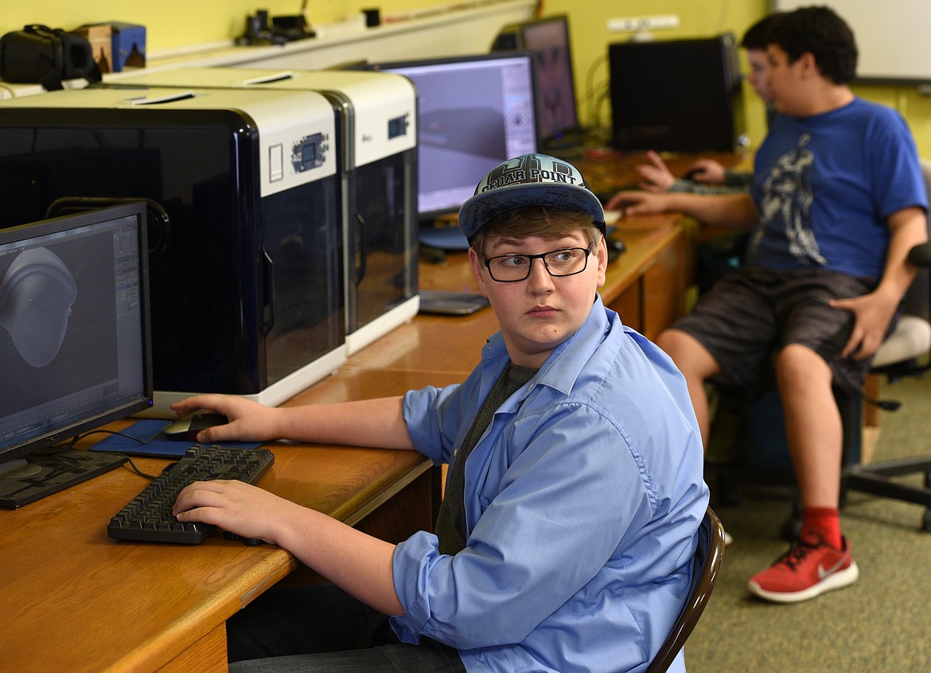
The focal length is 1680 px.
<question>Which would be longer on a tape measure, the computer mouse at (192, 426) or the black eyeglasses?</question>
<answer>Measured along its longest side, the larger of the computer mouse at (192, 426) and the black eyeglasses is the black eyeglasses.</answer>
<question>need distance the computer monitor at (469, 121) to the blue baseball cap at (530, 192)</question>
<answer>Measured in 3D, the distance from the computer monitor at (469, 121) to the blue baseball cap at (530, 192) is 5.2 ft.</answer>
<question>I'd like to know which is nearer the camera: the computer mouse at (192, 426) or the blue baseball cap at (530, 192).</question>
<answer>Between the computer mouse at (192, 426) and the blue baseball cap at (530, 192), the one closer to the camera is the blue baseball cap.</answer>
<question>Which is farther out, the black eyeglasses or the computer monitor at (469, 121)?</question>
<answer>Looking at the black eyeglasses and the computer monitor at (469, 121), the one further back is the computer monitor.</answer>
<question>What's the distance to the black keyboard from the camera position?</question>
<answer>The z-distance from the camera to the black keyboard is 7.7 ft.</answer>
